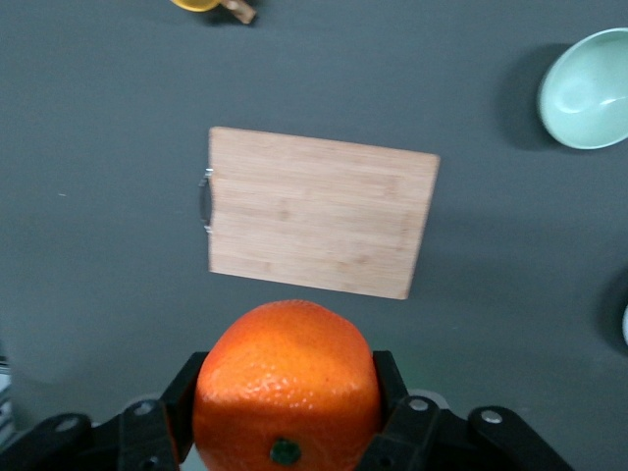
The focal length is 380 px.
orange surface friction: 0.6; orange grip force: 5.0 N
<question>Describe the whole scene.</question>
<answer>A black gripper holds an orange fruit above a grey surface. A light wooden cutting board with a metal handle lies in the middle, and a pale green bowl sits at the upper right. Part of a yellow object with a wooden handle shows at the top edge.</answer>
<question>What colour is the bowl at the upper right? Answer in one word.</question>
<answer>Green</answer>
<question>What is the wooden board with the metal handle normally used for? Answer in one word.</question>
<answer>Cutting</answer>
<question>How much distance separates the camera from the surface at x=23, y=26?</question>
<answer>528 millimetres</answer>
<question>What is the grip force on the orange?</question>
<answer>The grip force on the orange is 5.0 N.</answer>
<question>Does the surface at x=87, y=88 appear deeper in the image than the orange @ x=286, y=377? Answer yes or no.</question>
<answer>Yes</answer>
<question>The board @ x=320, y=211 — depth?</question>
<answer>582 millimetres</answer>
